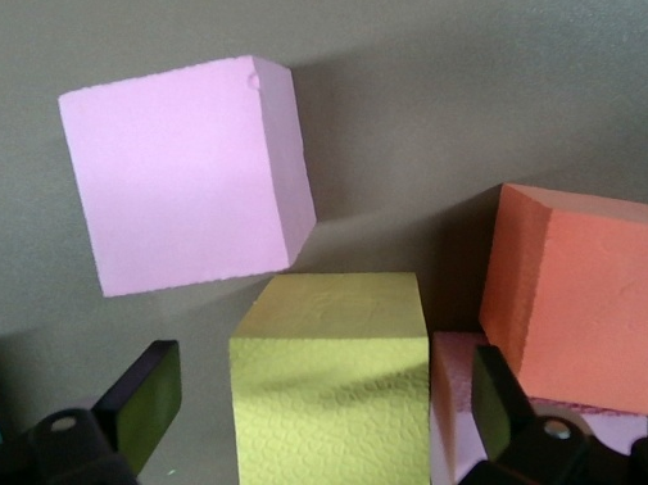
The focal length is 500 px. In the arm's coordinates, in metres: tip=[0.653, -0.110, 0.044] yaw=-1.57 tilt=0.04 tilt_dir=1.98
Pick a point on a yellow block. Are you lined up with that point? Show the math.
Yellow block: at (329, 376)
Where the gripper would land: (326, 370)
Offset right in the picture ≈ 0.002 m
Offset up in the picture ≈ 0.005 m
Picture right, in the arm's axes = (cos(yaw), sin(yaw)) = (cos(-1.57), sin(-1.57)) = (0.001, -1.000)
Picture up, in the arm's axes = (-sin(yaw), cos(yaw)) = (1.000, 0.001)
Move = offset right × picture right + offset up × picture up = 0.002 × (0.001, -1.000) + 0.005 × (1.000, 0.001) = (0.005, -0.002) m
New position = tip + move = (0.653, -0.110) + (0.005, -0.002) = (0.658, -0.112) m
Length of the move = √(0.005² + (-0.002)²) = 0.005 m
Lined up (within 0.02 m)? 0.005 < 0.02, so yes
